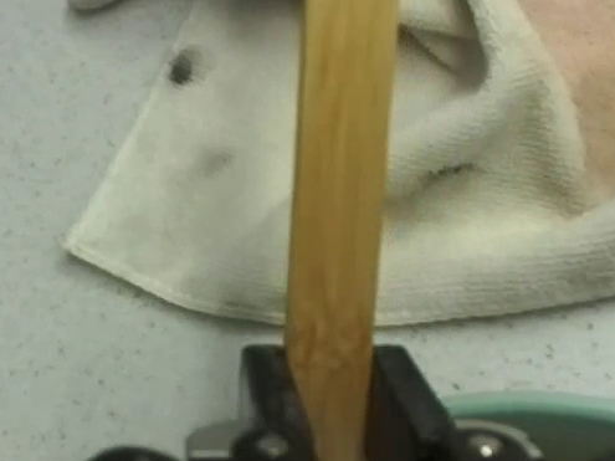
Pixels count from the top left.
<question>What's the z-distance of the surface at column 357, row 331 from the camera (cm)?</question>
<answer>16.8 centimeters.</answer>
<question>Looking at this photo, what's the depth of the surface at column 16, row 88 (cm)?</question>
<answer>36.2 centimeters.</answer>
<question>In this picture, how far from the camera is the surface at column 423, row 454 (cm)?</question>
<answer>13.9 centimeters.</answer>
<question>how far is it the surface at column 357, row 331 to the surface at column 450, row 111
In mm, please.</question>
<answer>129 millimeters.</answer>
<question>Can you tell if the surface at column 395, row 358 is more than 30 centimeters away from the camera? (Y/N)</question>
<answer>N.</answer>
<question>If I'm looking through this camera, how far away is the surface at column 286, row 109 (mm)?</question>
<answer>325 millimeters.</answer>
